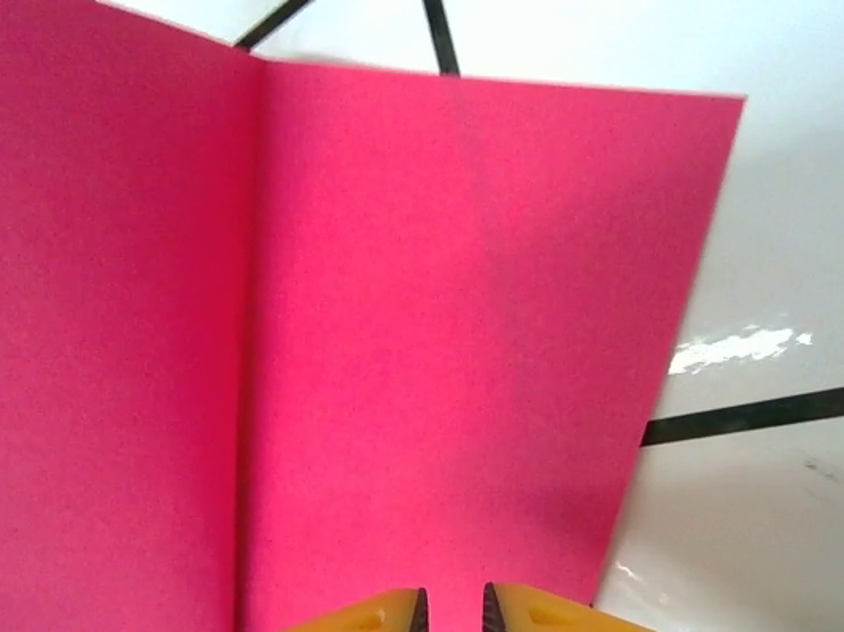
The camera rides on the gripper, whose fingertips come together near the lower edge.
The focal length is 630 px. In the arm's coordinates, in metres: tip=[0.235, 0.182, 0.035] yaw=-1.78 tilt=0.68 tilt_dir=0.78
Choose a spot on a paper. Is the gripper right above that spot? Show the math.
Paper: at (480, 246)
Where the gripper would land: (535, 562)
Error right in the image ≈ -0.010 m
Error up in the image ≈ 0.057 m
Image right, in the arm's axes = (cos(yaw), sin(yaw)) = (cos(-1.78), sin(-1.78)) = (-0.208, -0.978)
Image up, in the arm's axes = (-sin(yaw), cos(yaw)) = (0.978, -0.208)
Move = error right × image right + error up × image up = -0.010 × (-0.208, -0.978) + 0.057 × (0.978, -0.208) = (0.058, -0.002) m
Goal = tip + move = (0.235, 0.182) + (0.058, -0.002) = (0.293, 0.180) m
Length of the move = √(0.058² + (-0.002)²) = 0.058 m
Lined up (within 0.02 m)? 0.058 ≥ 0.02, so no
